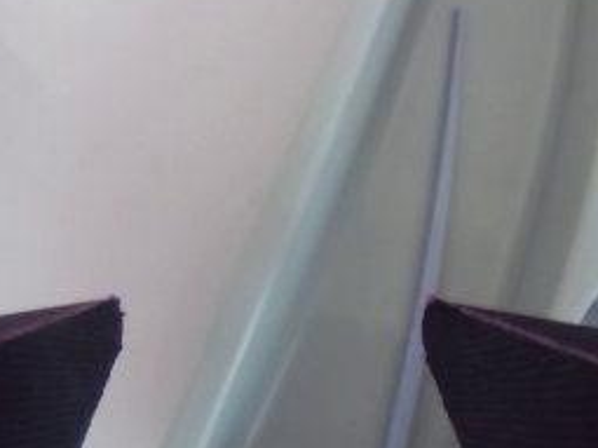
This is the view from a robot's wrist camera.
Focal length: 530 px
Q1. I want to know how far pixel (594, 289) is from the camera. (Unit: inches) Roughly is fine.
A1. Its depth is about 5in.

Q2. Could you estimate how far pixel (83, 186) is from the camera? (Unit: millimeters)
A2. That's 197mm.

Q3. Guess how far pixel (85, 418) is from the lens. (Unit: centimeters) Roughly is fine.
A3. Depth: 9cm.

